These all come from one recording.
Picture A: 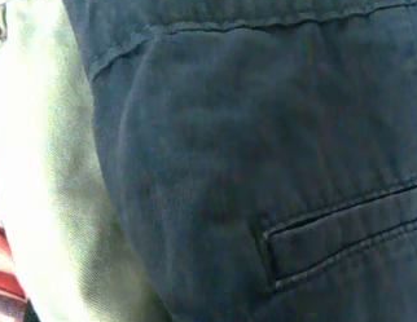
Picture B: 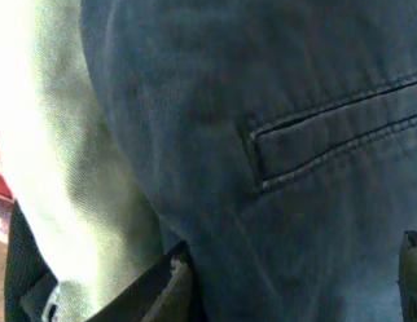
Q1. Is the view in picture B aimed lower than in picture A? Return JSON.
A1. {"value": "yes"}

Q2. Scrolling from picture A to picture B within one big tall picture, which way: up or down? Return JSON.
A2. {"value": "down"}

